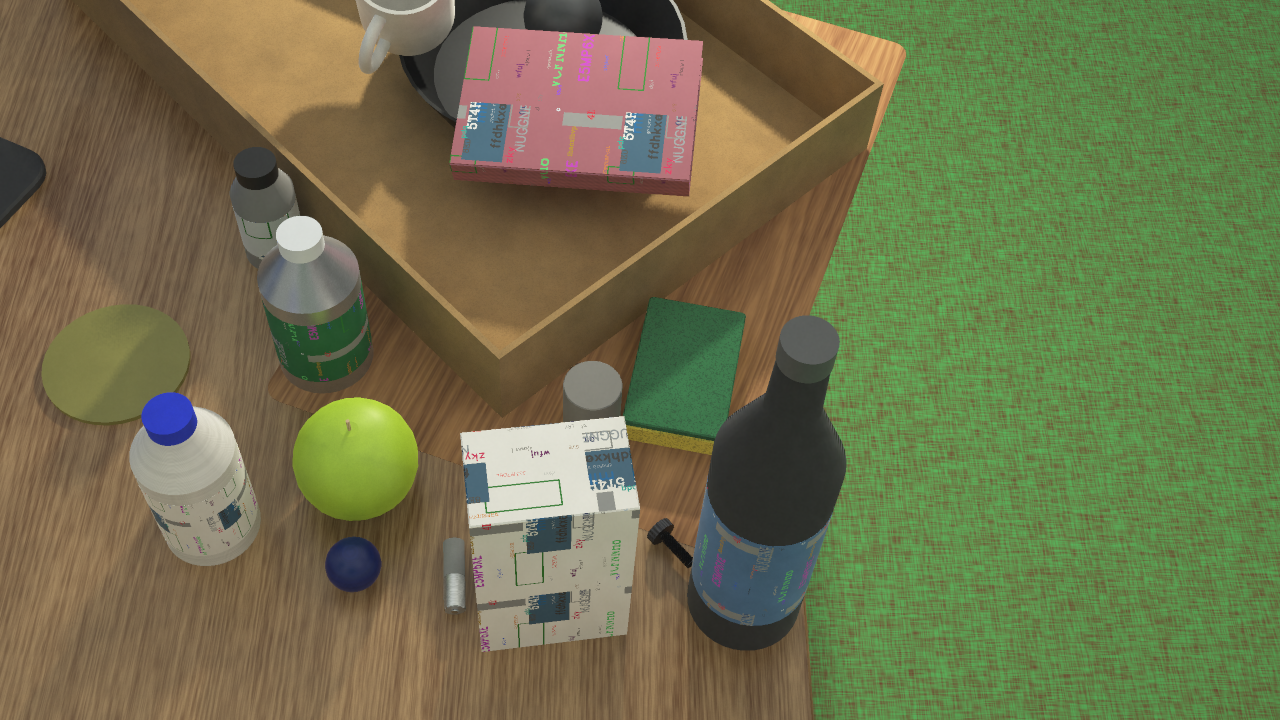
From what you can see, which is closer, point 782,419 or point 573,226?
point 782,419

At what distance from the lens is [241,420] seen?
1022 mm

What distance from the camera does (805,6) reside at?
2.49 meters

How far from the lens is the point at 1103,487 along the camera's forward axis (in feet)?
6.47

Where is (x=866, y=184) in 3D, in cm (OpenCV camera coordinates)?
(35.8, -27.7, 226.5)

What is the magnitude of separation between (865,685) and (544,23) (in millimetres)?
982

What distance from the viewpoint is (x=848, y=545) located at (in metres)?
1.90

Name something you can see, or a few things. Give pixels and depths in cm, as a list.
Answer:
- book [578,111]: 110.1 cm

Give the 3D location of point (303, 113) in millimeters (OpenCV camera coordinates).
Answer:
(-279, -204, 1188)

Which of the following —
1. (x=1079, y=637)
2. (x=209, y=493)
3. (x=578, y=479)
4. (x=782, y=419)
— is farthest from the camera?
(x=1079, y=637)

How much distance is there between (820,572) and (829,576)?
1.3 cm

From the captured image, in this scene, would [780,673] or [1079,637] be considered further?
[1079,637]

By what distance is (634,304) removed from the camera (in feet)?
3.51

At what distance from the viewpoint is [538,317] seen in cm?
108.2

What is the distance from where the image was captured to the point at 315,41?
1236mm

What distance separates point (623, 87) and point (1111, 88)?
1.56 metres

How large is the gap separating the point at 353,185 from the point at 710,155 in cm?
29.1

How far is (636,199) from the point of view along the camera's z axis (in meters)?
1.15
